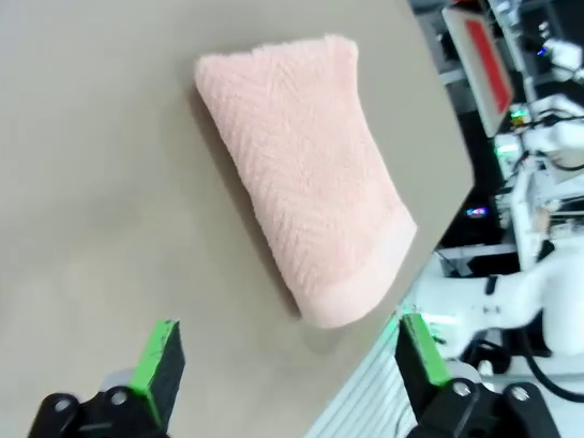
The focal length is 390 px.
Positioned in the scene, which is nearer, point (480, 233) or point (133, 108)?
point (133, 108)

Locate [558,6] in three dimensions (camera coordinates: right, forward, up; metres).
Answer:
(2.827, 2.973, 2.245)

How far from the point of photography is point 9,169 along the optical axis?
0.203m

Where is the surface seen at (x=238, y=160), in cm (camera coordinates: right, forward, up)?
(-4.2, 30.3, 4.6)

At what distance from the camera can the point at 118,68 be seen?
269 mm

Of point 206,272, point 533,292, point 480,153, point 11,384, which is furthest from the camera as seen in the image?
point 480,153

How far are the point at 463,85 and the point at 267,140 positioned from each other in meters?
1.519

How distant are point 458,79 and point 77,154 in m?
1.620

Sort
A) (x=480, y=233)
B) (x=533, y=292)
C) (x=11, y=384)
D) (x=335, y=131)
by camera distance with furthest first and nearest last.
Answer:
1. (x=480, y=233)
2. (x=533, y=292)
3. (x=335, y=131)
4. (x=11, y=384)

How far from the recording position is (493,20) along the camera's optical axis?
2.824m

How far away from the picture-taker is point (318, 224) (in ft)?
1.058

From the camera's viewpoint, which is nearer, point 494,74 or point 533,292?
point 533,292

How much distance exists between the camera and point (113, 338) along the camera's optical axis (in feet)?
0.783

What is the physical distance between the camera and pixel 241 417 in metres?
0.302

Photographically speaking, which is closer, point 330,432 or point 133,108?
point 133,108

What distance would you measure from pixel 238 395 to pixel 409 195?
0.401 m

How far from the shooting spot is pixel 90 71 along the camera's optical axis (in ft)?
0.825

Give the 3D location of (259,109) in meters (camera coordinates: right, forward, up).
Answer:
(-0.025, 0.297, 0.086)

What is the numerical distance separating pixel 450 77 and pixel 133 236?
1.542m

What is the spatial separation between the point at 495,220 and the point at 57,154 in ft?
8.102

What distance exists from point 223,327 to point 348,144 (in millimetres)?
209

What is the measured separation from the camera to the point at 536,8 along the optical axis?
3129 mm

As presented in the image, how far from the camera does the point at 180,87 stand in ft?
1.018
